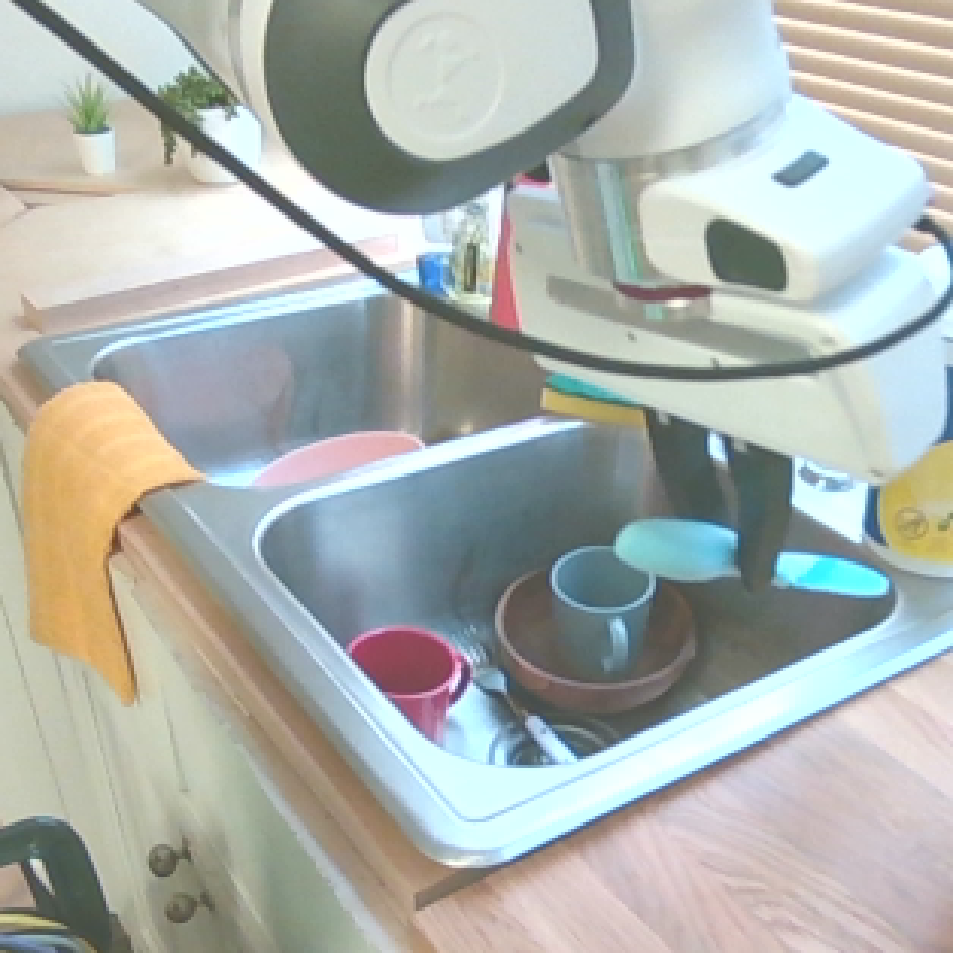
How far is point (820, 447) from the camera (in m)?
0.44
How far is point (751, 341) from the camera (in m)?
0.44
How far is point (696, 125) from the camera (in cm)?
38.2
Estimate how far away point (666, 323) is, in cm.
46.9
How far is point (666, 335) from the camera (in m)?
0.47
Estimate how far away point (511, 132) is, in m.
0.35
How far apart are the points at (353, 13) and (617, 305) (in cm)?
19.0
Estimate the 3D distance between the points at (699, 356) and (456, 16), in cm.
17.3
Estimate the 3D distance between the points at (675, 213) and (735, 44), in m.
0.05
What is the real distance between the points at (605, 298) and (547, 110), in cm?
14.7
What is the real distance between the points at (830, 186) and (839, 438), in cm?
8.6
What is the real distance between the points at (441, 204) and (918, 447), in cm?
18.4
